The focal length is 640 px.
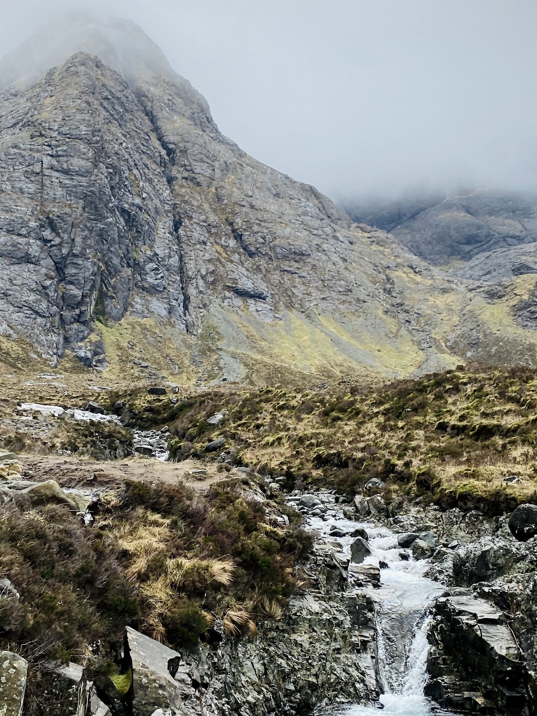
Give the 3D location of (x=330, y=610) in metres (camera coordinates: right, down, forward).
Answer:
(1.77, 7.21, 17.37)

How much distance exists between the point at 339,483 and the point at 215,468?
7.30 meters

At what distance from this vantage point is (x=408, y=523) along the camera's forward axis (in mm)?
24977

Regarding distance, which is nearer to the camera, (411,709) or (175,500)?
(411,709)

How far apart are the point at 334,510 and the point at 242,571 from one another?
40.3 feet

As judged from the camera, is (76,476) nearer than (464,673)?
No

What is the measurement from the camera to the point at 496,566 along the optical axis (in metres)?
18.4

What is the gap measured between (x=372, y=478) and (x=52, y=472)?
15.5m

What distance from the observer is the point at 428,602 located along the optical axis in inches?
725

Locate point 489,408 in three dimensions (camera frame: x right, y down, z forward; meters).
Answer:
(11.32, 2.90, 34.21)

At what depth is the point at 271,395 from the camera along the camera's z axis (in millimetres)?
50013

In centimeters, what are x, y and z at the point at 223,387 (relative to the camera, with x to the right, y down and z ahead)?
(-495, 361, 6924)

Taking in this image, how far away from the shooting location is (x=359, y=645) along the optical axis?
16.8 meters

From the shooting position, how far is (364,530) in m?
25.1

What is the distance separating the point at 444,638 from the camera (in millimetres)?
16209

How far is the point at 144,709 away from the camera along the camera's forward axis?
395 inches

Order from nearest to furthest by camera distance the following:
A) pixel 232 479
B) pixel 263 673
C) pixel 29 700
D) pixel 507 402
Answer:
1. pixel 29 700
2. pixel 263 673
3. pixel 232 479
4. pixel 507 402

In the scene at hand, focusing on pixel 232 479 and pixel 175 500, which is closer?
pixel 175 500

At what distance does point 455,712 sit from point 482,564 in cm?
525

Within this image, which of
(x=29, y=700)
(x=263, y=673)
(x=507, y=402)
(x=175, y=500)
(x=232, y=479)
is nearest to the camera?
(x=29, y=700)

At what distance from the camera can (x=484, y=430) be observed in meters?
30.6

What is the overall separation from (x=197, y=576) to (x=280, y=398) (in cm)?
3353

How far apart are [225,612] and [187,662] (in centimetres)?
207
